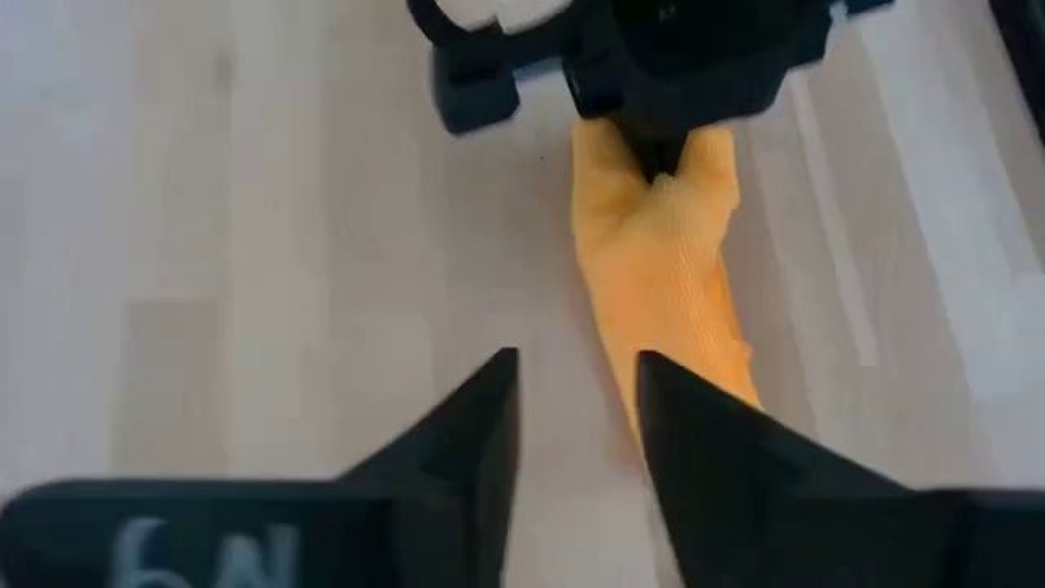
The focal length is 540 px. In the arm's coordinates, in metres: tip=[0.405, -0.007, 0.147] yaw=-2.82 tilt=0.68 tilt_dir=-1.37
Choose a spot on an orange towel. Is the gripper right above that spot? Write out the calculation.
Orange towel: at (647, 227)
Spot straight below the gripper: (510, 436)
Offset right in the picture ≈ 0.061 m
Offset up in the picture ≈ 0.092 m
Picture right, in the arm's axes = (cos(yaw), sin(yaw)) = (cos(-2.82), sin(-2.82)) = (-0.949, -0.316)
Picture up, in the arm's axes = (-sin(yaw), cos(yaw)) = (0.316, -0.949)
Move = offset right × picture right + offset up × picture up = 0.061 × (-0.949, -0.316) + 0.092 × (0.316, -0.949) = (-0.029, -0.107) m
Target = tip + move = (0.405, -0.007) + (-0.029, -0.107) = (0.376, -0.114) m
Length of the move = √((-0.029)² + (-0.107)²) = 0.111 m
Lined up (within 0.02 m)? 0.111 ≥ 0.02, so no
